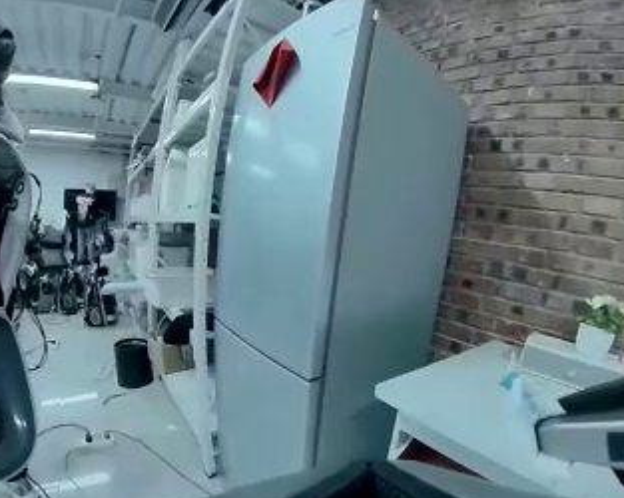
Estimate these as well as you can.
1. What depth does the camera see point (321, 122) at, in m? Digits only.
0.598
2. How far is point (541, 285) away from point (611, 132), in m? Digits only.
0.491
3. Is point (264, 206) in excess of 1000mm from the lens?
No.
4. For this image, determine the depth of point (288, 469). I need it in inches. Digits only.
25.1
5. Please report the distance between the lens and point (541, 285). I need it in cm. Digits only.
70.9
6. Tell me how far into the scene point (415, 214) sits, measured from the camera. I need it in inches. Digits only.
29.6
